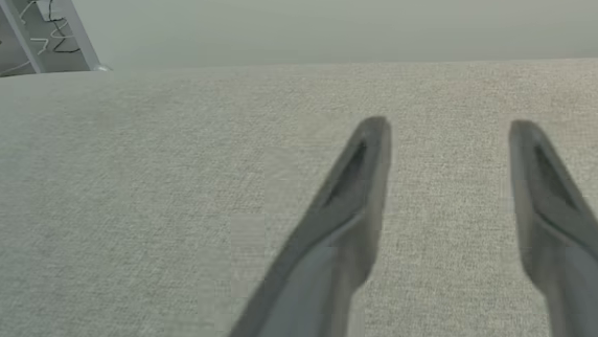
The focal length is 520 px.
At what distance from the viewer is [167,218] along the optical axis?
347 millimetres

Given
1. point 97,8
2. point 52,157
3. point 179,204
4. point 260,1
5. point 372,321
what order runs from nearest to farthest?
point 372,321 < point 179,204 < point 52,157 < point 260,1 < point 97,8

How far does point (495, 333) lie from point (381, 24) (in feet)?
1.77

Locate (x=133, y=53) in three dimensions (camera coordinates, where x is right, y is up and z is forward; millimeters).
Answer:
(-269, 192, 921)

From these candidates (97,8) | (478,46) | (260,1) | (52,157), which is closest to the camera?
(52,157)

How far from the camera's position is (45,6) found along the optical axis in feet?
7.82

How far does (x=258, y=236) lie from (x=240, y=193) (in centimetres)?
4.5

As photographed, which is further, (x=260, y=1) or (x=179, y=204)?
(x=260, y=1)

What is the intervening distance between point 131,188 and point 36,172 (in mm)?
94

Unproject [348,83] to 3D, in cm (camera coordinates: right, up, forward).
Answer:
(4.2, 7.4, 45.2)

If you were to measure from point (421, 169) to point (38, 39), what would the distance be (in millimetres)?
2131

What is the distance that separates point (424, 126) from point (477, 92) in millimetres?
67

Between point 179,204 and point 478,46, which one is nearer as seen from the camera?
point 179,204

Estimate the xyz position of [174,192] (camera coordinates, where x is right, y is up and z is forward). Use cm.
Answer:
(-7.8, -1.4, 36.7)

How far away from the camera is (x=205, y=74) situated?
1.773 feet

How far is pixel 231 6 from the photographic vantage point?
0.78 metres

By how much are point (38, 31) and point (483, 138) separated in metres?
2.22

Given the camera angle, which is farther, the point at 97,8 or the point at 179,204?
the point at 97,8

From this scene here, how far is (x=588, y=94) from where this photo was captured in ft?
1.17

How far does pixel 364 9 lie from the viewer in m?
0.69

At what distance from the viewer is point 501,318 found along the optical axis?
0.756ft

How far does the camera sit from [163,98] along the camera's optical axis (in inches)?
19.67

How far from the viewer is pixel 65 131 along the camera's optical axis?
1.575 feet
